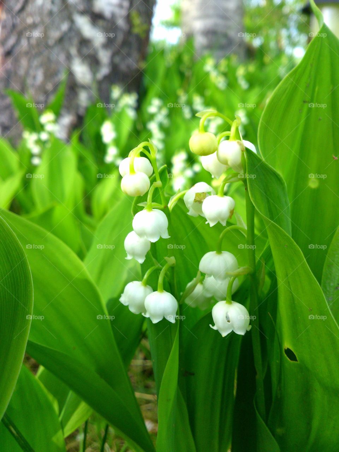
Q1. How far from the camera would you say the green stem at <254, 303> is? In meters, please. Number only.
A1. 0.13

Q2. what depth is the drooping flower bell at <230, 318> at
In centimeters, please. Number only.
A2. 12

